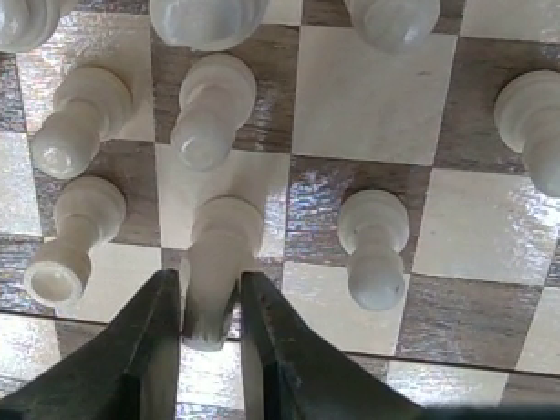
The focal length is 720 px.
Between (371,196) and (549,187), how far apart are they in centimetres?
4.2

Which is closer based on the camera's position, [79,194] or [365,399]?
[365,399]

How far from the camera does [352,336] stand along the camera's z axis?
18.9 cm

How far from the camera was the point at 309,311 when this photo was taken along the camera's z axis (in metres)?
0.186

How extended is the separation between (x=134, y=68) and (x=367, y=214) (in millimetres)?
60

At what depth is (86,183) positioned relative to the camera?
164 millimetres

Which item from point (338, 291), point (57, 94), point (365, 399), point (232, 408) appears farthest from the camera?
point (232, 408)

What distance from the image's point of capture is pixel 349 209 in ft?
0.532

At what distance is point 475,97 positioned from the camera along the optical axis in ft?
0.489

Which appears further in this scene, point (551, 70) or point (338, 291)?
point (338, 291)

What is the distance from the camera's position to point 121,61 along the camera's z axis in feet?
0.490

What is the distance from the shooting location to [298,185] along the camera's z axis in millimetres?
164

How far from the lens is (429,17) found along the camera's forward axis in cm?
10.2

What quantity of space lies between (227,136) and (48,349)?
0.347 ft

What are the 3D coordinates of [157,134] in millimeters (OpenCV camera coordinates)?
(-28, -17, 159)

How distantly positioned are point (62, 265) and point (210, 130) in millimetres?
43

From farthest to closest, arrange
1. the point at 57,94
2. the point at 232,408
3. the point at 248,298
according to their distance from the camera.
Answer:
the point at 232,408 → the point at 57,94 → the point at 248,298

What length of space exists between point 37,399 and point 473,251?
0.117 meters

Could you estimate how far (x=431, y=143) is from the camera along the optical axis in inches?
6.11

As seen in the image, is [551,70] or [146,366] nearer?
[146,366]

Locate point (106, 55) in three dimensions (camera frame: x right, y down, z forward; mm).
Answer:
(-37, -33, 149)

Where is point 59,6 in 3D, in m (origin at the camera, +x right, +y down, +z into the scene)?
(-0.032, -0.030, 0.101)

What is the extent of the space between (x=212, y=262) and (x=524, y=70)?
74 millimetres
